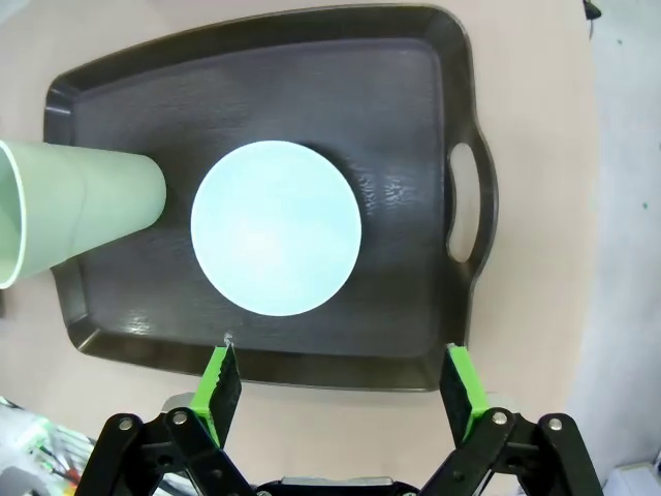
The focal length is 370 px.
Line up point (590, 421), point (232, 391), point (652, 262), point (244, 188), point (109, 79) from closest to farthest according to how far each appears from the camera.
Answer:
point (232, 391) → point (244, 188) → point (109, 79) → point (652, 262) → point (590, 421)

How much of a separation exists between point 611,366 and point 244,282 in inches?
61.17

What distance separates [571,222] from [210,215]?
0.276 m

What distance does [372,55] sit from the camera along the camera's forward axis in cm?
25.1

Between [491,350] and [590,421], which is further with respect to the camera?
[590,421]

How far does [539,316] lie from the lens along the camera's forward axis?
28.0 centimetres

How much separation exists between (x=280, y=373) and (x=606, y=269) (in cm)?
131.4

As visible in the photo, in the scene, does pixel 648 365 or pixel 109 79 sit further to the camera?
pixel 648 365

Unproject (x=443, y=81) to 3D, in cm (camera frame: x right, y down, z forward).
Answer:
(7.9, -12.8, 24.7)

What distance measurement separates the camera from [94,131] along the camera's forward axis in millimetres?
293

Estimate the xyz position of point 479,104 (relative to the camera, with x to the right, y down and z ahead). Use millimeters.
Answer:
(108, -113, 253)

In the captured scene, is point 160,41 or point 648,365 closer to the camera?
point 160,41

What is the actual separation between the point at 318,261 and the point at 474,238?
0.114m

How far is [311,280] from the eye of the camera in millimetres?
239

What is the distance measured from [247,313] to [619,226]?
1.346 meters

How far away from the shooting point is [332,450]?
0.333m

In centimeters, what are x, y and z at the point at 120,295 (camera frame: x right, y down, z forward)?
(-21.0, 3.8, 32.4)

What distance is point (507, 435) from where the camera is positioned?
0.087 m

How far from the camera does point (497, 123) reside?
0.832ft

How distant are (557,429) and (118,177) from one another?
28.0 cm

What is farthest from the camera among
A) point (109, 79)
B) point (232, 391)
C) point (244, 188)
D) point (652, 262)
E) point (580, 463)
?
point (652, 262)

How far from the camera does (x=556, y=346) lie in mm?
284

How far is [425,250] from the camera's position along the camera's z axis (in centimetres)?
27.7
